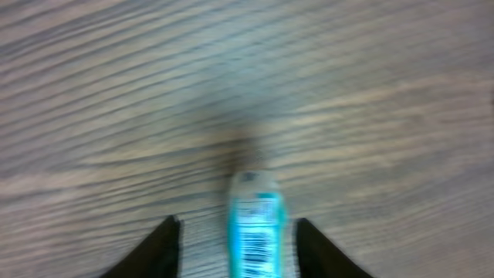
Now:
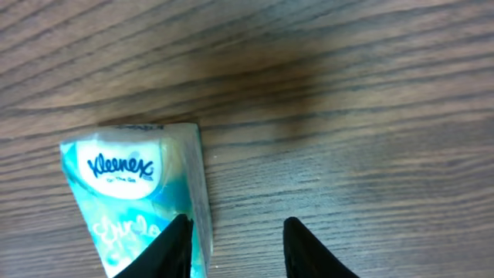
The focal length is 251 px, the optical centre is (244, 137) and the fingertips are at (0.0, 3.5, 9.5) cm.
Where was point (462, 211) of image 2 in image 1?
[396, 229]
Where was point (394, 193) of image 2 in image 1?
[353, 218]
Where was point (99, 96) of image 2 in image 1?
[148, 153]
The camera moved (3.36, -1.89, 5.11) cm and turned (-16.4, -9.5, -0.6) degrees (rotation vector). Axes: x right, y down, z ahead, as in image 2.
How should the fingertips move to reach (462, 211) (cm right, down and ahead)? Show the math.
In image 1: (396, 229)
Lens distortion: small
Without the rotation = (396, 229) rotated by (16.4, 9.5, 0.6) degrees = (446, 161)
Parallax in y = 161 - 211 = -50 px
Pixels from centre = 161 - 137 = 24 px
Depth = (focal length * move down - pixels from centre * move ahead) / parallax = (251 * (-1.89) - 24 * 5.11) / (-50) = (-474.39 - 122.64) / (-50) = -597.03 / (-50) = 11.9 cm
Right of the camera: about 10.5 cm
Down from the camera: about 3.5 cm
From the fingertips = (right, down, depth) - fingertips = (10.5, 3.5, 11.9) - (0.0, 3.5, 9.5) = (10.5, 0.0, 2.4) cm
Is that point where the fingertips would close? no
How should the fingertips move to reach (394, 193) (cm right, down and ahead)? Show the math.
In image 1: (353, 218)
Lens distortion: small
Without the rotation = (353, 218) rotated by (16.4, 9.5, 0.6) degrees = (399, 148)
Parallax in y = 148 - 193 = -45 px
Pixels from centre = 148 - 137 = 11 px
Depth = (focal length * move down - pixels from centre * move ahead) / parallax = (251 * (-1.89) - 11 * 5.11) / (-45) = (-474.39 - 56.21) / (-45) = -530.6 / (-45) = 11.8 cm
Right of the camera = (x - centre x) * depth / focal length = (394 - 244) * 11.8 / 251 = 7.1 cm
Down from the camera = (y - centre y) * depth / focal length = (193 - 137) * 11.8 / 251 = 2.6 cm
From the fingertips = (right, down, depth) - fingertips = (7.1, 2.6, 11.8) - (0.0, 3.5, 9.5) = (7.1, -0.9, 2.3) cm
Is that point where the fingertips would close? no
